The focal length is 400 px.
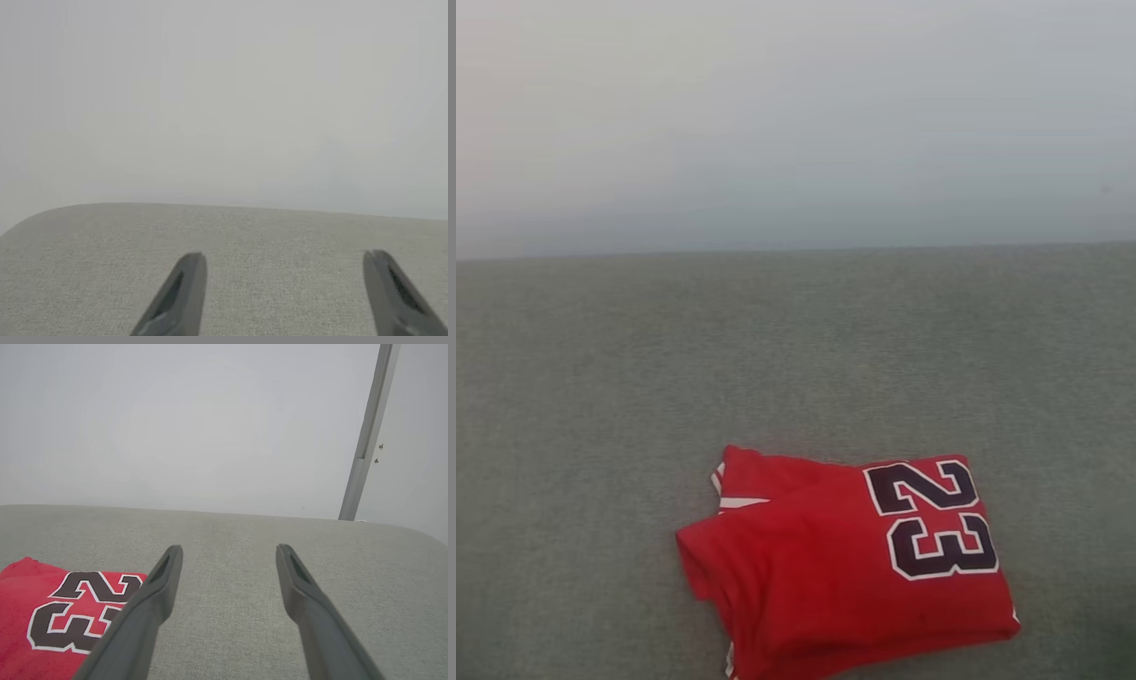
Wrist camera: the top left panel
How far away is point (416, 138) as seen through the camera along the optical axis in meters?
0.581

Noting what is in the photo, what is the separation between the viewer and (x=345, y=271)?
1.080 feet

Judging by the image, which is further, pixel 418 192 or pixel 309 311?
pixel 418 192

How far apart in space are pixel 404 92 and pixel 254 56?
221 mm

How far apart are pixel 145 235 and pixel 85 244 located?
0.186ft

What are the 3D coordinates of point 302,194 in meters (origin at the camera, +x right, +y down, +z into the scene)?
(0.126, 0.042, 0.634)

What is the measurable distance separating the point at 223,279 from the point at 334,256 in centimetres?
10.4

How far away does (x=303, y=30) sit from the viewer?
0.528 meters

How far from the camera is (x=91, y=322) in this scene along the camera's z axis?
0.300 metres

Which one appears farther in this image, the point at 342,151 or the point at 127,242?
the point at 342,151

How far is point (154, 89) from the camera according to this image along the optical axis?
0.576 m

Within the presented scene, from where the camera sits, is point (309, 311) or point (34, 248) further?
point (34, 248)

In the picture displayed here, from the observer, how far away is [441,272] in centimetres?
31.8

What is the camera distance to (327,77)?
553mm

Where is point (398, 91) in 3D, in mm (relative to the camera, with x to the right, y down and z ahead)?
(252, -112, 554)

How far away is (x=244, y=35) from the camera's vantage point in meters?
0.538

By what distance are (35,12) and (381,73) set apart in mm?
454

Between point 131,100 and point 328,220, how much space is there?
0.330 meters

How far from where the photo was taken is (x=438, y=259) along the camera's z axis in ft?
1.104

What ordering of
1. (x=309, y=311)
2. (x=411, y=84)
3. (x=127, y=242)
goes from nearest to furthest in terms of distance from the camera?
(x=309, y=311)
(x=127, y=242)
(x=411, y=84)

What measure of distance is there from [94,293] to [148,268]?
4.7 centimetres

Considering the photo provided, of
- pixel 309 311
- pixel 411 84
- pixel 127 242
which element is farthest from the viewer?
pixel 411 84

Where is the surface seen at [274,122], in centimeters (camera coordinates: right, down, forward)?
(7.5, -6.7, 58.6)
